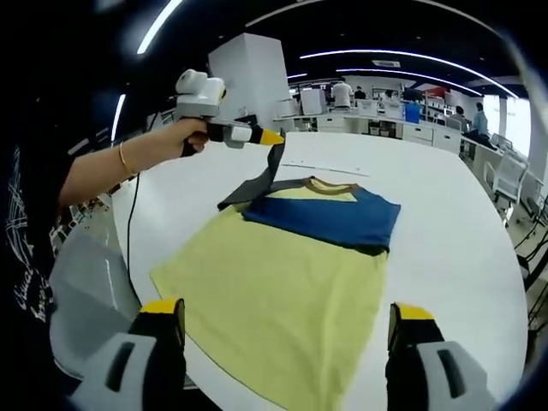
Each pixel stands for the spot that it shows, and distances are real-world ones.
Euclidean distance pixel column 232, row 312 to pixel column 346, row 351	15 cm
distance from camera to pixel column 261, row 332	18 cm
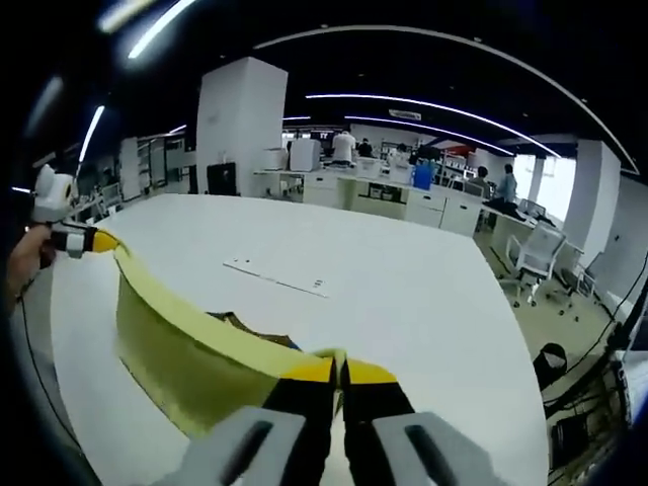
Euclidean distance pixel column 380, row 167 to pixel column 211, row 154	244 cm
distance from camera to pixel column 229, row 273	45 cm
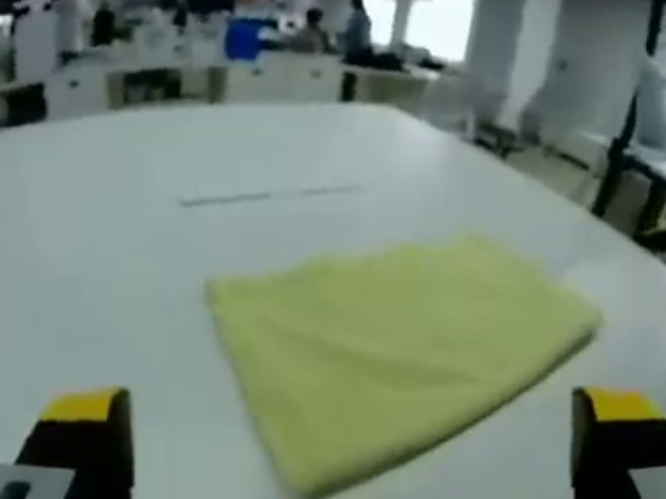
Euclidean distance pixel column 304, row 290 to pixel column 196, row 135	54 cm
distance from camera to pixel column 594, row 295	41 cm
